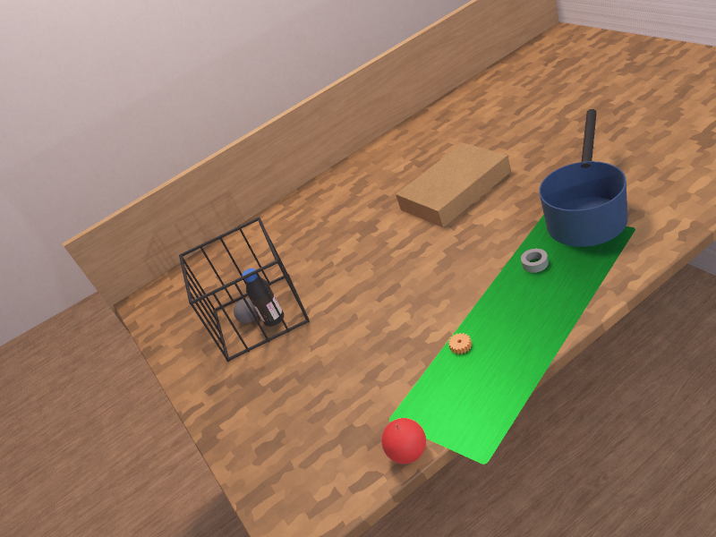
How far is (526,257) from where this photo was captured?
1380mm

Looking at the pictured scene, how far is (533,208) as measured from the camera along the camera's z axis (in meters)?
1.516

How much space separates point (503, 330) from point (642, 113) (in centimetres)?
77.1

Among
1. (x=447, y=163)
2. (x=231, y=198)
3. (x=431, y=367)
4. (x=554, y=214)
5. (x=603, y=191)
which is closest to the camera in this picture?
(x=431, y=367)

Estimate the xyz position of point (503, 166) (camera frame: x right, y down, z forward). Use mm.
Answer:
(353, -246, 1627)

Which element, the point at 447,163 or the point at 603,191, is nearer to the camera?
the point at 603,191

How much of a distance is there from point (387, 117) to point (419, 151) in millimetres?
198

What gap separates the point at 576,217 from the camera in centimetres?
132.6

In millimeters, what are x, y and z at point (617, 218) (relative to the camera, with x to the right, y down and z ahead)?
(520, -99, 1342)

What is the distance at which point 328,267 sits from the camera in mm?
1594

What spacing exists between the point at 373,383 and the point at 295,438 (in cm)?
17.6

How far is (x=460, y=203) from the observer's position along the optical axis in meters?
1.576

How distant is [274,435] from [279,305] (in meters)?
0.334

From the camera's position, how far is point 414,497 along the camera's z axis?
201.0 centimetres

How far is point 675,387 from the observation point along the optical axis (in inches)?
79.20

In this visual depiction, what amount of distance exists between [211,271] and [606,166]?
38.72 inches

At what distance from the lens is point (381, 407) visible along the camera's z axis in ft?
4.011

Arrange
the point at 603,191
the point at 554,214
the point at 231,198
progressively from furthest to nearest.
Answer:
the point at 231,198 → the point at 603,191 → the point at 554,214

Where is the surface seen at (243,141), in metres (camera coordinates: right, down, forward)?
(-0.302, -0.336, 1.779)

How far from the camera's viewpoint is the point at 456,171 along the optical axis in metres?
1.639

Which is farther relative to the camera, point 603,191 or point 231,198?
point 231,198

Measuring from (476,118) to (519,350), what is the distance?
0.891m
